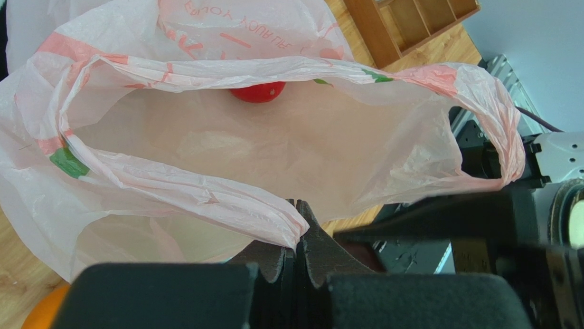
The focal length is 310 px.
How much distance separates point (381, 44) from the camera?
0.483 meters

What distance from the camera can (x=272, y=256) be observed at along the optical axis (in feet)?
0.270

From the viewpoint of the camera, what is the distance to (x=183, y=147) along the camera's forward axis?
0.338m

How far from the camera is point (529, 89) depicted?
70.8 cm

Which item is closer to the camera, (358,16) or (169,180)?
(169,180)

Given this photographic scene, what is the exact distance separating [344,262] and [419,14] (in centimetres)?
54.2

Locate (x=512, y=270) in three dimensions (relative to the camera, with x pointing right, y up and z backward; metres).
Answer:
(0.104, -0.050, -0.142)

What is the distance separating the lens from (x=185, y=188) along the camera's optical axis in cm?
10.3

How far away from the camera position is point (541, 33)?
0.617m

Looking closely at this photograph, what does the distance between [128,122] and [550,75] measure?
2.702ft

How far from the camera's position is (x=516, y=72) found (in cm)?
70.0

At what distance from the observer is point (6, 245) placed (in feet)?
0.931

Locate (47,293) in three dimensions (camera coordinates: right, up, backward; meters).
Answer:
(-0.233, -0.123, -0.293)

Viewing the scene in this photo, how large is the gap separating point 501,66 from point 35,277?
872mm

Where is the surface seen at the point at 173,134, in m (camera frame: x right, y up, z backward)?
(-0.128, 0.032, -0.337)

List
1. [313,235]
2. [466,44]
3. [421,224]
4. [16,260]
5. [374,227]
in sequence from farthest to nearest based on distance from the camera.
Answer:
[466,44] → [16,260] → [374,227] → [421,224] → [313,235]

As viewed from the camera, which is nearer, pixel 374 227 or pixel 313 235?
pixel 313 235

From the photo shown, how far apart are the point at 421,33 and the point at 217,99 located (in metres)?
0.371

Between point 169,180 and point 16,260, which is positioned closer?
point 169,180

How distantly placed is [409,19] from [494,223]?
0.479 meters

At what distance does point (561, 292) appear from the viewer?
0.123 metres

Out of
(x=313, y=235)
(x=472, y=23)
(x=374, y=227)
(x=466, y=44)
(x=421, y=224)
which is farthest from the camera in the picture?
(x=472, y=23)

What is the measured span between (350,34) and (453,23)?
201mm
